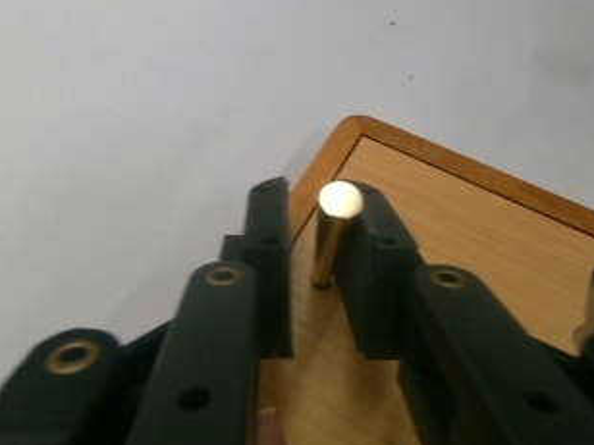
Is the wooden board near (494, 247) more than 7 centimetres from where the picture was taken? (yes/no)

yes

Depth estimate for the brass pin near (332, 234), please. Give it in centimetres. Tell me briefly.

Along the camera's viewing axis, the brass pin near (332, 234) is 8.6 centimetres out.

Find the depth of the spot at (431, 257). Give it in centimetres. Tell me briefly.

The spot at (431, 257) has a depth from the camera of 11.4 centimetres.

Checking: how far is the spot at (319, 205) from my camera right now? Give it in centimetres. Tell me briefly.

Looking through the camera, the spot at (319, 205) is about 8.5 centimetres away.

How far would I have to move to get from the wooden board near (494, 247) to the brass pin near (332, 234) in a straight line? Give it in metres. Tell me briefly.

Going straight from the wooden board near (494, 247) to the brass pin near (332, 234) covers 0.057 metres.

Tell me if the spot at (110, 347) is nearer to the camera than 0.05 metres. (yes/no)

no

